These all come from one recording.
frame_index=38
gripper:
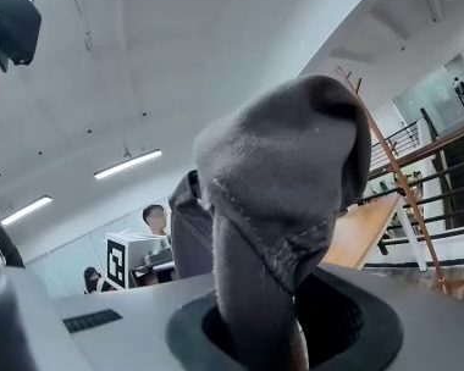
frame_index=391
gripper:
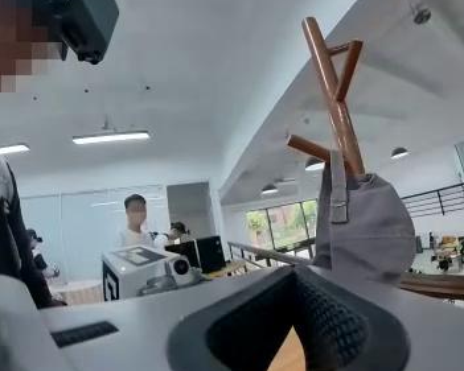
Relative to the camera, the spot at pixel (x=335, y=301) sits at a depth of 67 mm.
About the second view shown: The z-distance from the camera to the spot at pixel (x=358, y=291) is 68 mm.
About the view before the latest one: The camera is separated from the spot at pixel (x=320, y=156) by 64 mm.
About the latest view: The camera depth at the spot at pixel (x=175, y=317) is 71 mm.
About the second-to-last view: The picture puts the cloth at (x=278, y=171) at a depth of 62 mm.
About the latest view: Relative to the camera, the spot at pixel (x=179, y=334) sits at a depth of 62 mm.
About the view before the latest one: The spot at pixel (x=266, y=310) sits 64 mm from the camera.
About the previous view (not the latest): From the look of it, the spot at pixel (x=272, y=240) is 63 mm from the camera.
